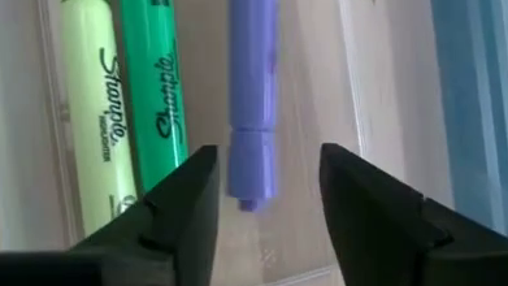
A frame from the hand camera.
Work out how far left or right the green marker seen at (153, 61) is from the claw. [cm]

Just about 3.7 cm left.

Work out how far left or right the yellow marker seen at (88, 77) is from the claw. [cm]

Just about 5.7 cm left.

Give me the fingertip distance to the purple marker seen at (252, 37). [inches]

I estimate 1.3 in.

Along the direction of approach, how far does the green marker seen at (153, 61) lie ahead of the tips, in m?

0.034 m more.

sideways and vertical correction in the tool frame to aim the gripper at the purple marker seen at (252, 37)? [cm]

Move the gripper 0.6 cm left and 2.9 cm up.

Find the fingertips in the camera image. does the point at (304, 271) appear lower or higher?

The point at (304, 271) is lower in the camera image.

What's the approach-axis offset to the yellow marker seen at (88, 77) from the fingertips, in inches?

Approx. 1.1 in.

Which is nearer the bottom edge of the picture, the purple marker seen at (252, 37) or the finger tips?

The finger tips are closer to the bottom edge than the purple marker seen at (252, 37).

